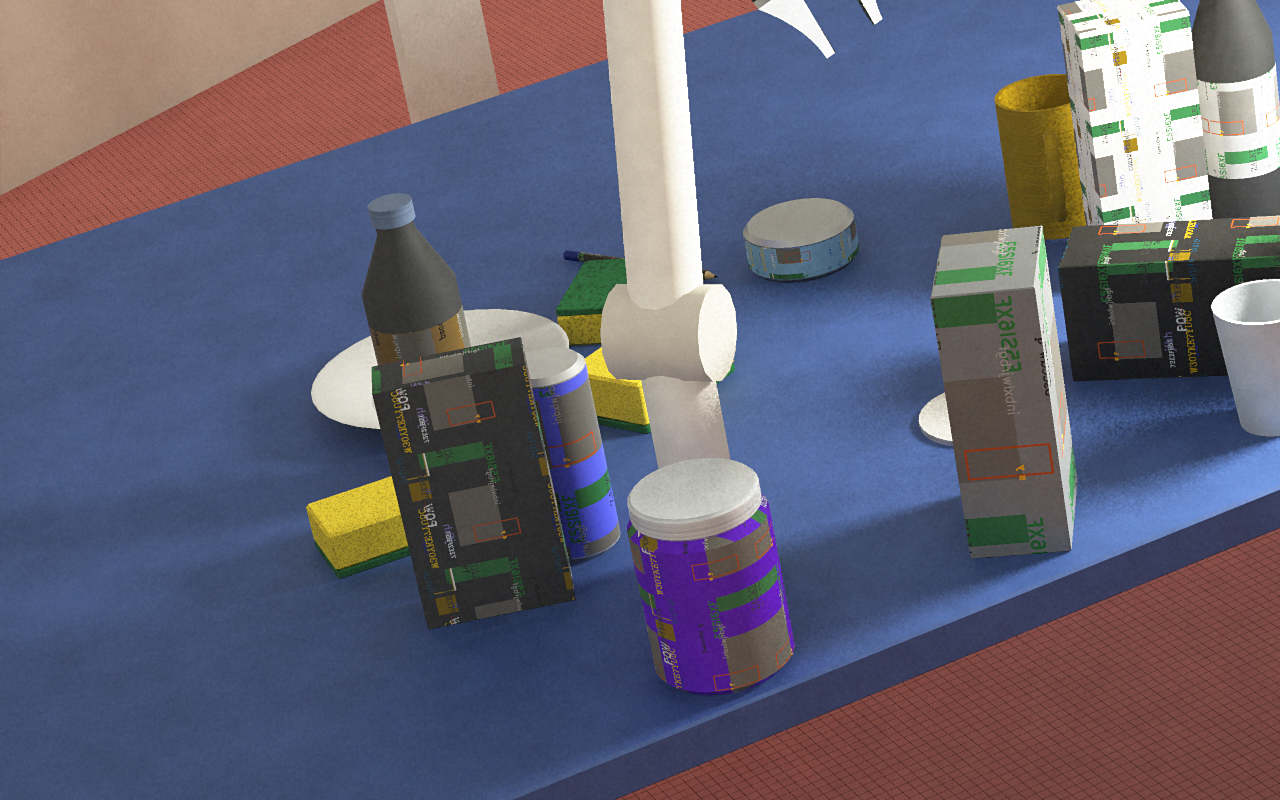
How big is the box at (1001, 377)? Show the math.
Physical size ~ 20.2 cm
Endpoints: (982, 231), (1026, 554)
Size in the image = sqrt((1026 - 982)**2 + (554 - 231)**2) = 326 px
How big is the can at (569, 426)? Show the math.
Physical size ~ 14.1 cm
Endpoints: (552, 347), (597, 556)
Size in the image = sqrt((597 - 552)**2 + (556 - 347)**2) = 214 px
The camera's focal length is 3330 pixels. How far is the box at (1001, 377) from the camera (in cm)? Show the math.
Depth = focal length * physical size / size in the image = 3330 * 20.2 / 326 = 206.3 cm
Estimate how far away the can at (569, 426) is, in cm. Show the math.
Depth = focal length * physical size / size in the image = 3330 * 14.1 / 214 = 219.4 cm
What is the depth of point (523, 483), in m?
2.085
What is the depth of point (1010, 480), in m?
2.050
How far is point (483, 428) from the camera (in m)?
2.067
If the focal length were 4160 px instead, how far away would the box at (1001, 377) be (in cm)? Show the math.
Depth = focal length * physical size / size in the image = 4160 * 20.2 / 326 = 257.8 cm
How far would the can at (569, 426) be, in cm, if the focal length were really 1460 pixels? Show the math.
Depth = focal length * physical size / size in the image = 1460 * 14.1 / 214 = 96.2 cm
